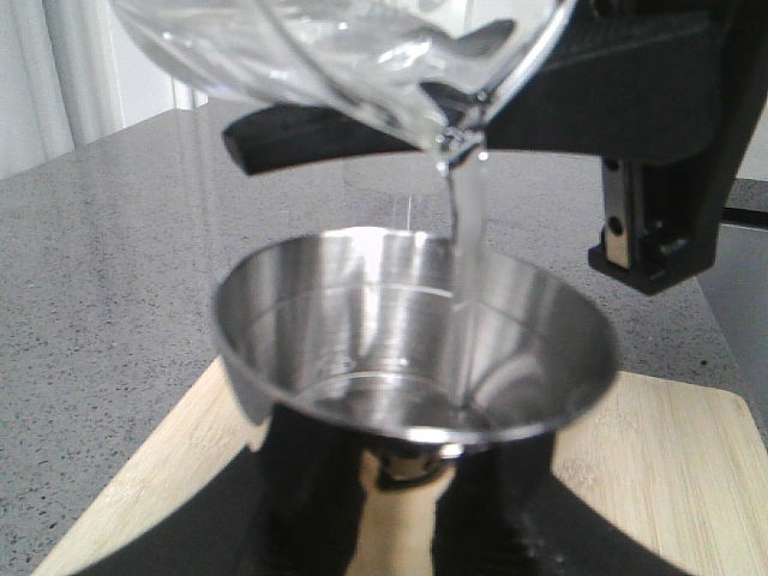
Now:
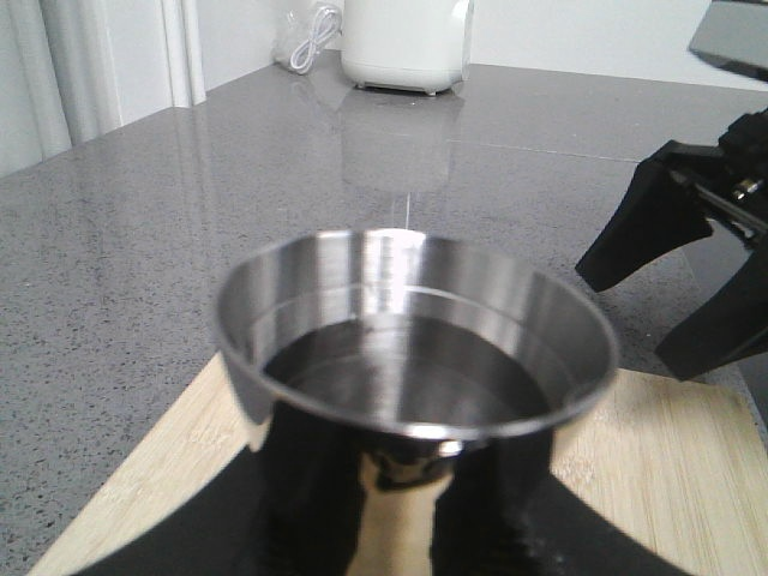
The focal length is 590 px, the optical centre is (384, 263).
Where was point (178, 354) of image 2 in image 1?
[180, 356]
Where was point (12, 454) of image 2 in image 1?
[15, 455]
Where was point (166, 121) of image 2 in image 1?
[168, 123]
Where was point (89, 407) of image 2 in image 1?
[91, 408]
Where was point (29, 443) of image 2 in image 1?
[32, 444]
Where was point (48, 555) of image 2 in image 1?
[51, 555]
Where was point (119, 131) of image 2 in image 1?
[121, 133]
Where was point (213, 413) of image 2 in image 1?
[215, 415]
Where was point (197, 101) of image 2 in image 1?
[199, 103]
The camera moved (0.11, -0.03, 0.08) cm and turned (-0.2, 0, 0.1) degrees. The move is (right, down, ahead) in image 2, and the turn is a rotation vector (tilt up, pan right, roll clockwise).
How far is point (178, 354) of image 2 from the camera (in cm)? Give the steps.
In image 1: (180, 356)
Lens distortion: small
With the camera's turn undone = (180, 356) rotated by (0.2, 0, -0.1) degrees = (180, 354)
Parallax in x = 180 - 178 = 2 px, too small to triangulate
Depth by eye ≈ 34.7 cm
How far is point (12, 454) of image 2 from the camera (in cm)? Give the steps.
In image 1: (15, 455)
Lens distortion: small
With the camera's turn undone = (15, 455) rotated by (0.2, 0, -0.1) degrees = (16, 453)
Parallax in x = 16 - 12 = 4 px, too small to triangulate
Depth by eye ≈ 27.5 cm
